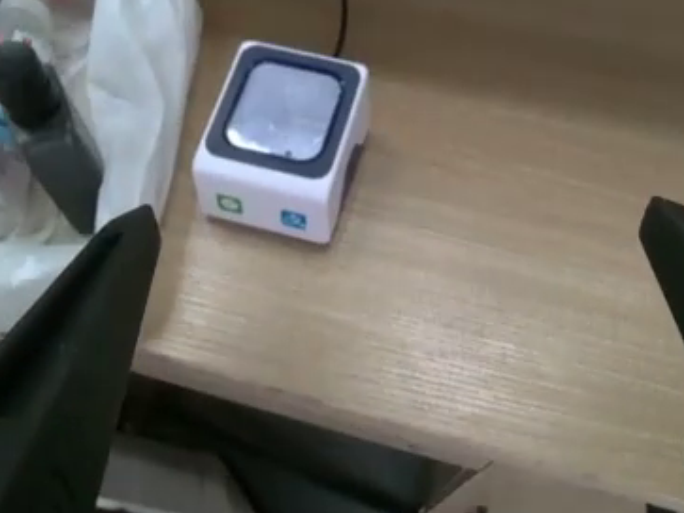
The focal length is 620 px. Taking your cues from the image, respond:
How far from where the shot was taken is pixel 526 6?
1.802ft

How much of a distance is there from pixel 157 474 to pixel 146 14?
72.4 cm

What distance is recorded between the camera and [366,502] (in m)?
1.013

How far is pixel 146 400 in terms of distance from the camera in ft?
3.563

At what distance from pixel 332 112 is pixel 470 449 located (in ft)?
0.755

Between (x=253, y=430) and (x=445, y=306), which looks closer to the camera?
(x=445, y=306)

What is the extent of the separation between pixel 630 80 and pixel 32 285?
1.559 feet

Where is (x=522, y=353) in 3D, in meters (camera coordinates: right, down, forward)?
(0.117, 0.062, 0.397)

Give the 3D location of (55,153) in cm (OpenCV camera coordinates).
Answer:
(-16.5, -6.0, 35.7)

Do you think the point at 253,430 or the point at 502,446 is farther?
the point at 253,430

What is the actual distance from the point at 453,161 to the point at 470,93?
71 millimetres

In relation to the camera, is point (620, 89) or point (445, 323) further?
point (620, 89)

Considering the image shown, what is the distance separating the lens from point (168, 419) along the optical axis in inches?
42.38

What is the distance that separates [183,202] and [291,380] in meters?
0.154

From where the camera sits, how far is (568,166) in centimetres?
46.8

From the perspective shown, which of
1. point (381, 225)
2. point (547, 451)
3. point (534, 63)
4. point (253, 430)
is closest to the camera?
point (547, 451)

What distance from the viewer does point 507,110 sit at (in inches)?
19.39

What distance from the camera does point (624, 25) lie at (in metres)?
0.540

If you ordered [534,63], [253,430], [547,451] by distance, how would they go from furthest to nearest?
[253,430], [534,63], [547,451]

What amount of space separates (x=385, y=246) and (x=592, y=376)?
160mm

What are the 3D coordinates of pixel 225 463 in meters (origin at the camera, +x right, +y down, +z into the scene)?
(-0.195, 0.346, 1.038)

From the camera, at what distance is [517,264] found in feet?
1.402

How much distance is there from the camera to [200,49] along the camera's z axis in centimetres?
51.8
